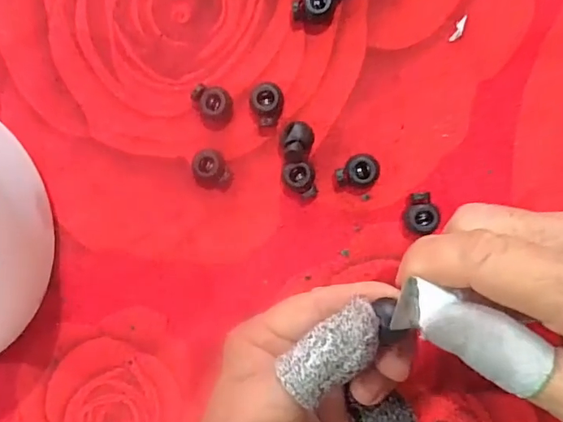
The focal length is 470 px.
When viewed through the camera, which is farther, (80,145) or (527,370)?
(80,145)

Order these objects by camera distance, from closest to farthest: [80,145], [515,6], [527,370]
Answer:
[527,370] < [515,6] < [80,145]

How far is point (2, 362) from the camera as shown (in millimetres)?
235

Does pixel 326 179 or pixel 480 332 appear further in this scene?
pixel 326 179

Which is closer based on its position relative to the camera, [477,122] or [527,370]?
[527,370]

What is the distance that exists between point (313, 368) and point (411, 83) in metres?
0.135

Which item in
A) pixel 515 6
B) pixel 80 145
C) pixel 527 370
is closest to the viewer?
pixel 527 370

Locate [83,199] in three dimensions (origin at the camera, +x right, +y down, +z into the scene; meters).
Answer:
(-0.100, -0.006, 0.231)

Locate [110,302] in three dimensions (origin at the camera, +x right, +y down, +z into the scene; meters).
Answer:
(-0.088, 0.047, 0.234)

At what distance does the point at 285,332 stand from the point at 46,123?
0.157m

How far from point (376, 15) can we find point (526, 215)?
0.368 ft

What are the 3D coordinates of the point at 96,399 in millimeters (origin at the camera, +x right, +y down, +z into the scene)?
(-99, 101, 239)

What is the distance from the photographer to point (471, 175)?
219 mm

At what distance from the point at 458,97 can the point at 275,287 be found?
0.121 m

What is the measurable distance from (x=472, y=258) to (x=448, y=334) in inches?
1.08

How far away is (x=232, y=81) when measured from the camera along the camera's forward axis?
224 mm

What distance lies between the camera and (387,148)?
0.732 ft

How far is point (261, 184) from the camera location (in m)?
0.227

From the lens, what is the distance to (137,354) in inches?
9.32

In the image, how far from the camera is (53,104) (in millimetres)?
230

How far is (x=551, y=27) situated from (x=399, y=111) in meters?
0.068

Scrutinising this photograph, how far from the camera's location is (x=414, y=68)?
0.720 feet

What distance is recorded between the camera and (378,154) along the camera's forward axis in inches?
8.79
